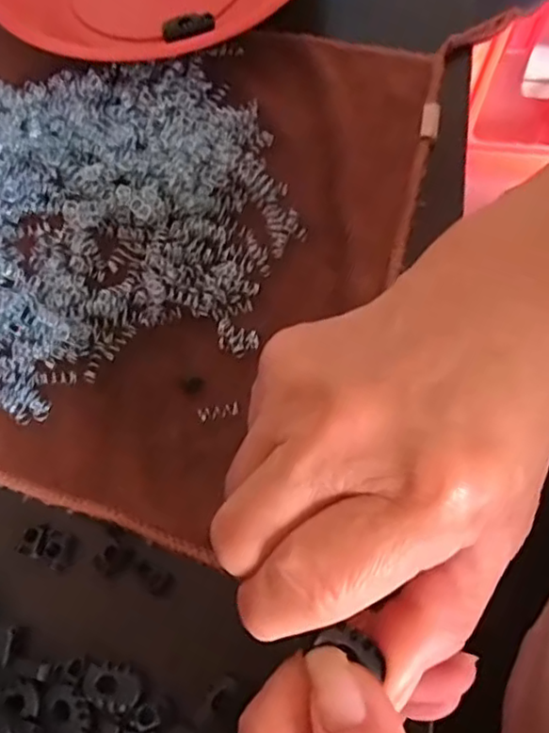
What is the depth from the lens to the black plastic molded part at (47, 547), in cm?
25.9
